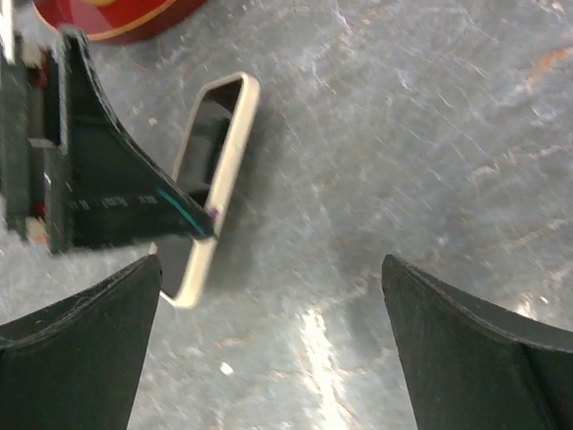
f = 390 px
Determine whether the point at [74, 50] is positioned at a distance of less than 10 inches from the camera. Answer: yes
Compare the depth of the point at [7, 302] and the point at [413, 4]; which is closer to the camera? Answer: the point at [413, 4]
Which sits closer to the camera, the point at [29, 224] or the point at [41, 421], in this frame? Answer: the point at [41, 421]
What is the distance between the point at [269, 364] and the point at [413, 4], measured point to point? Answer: roughly 9.6 inches
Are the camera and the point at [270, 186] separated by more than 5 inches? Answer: yes
